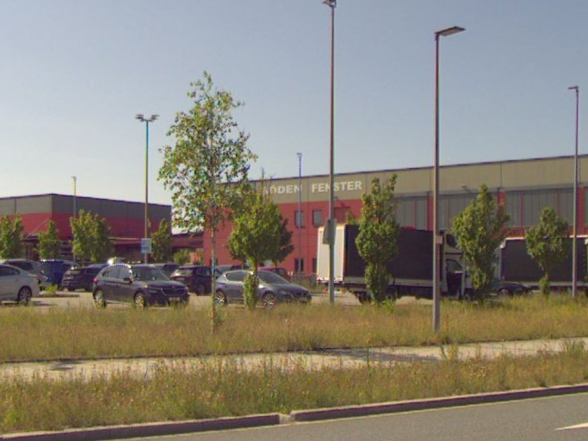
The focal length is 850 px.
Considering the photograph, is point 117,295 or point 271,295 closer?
point 117,295

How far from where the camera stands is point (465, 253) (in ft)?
124

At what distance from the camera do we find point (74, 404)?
848 cm

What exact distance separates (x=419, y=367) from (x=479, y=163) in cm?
7196

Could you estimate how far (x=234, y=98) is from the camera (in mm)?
18449

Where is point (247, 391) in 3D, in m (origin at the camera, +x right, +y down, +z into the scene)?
(-0.59, 2.03, 10.45)

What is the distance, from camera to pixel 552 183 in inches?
3106

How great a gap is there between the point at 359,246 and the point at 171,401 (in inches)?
882

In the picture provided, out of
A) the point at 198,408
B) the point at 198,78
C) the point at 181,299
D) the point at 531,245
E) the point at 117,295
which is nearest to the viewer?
the point at 198,408

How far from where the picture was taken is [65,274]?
47428mm

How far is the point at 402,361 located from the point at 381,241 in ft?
54.5

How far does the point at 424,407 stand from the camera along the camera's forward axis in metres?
10.4

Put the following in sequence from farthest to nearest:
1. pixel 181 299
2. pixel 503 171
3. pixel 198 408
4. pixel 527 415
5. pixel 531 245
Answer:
pixel 503 171, pixel 531 245, pixel 181 299, pixel 527 415, pixel 198 408

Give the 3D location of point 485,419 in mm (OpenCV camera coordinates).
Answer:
(2021, 2072, 9421)

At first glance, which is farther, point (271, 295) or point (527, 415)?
point (271, 295)

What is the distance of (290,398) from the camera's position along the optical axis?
1008 centimetres

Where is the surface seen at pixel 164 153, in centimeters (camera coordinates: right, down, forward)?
(-300, -146, 1924)

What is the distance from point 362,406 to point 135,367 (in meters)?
3.27

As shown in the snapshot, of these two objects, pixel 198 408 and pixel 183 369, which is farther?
pixel 183 369

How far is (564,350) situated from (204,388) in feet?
28.2

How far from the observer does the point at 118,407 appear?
8593 millimetres

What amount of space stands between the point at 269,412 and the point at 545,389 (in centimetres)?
485

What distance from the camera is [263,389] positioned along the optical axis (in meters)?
10.4
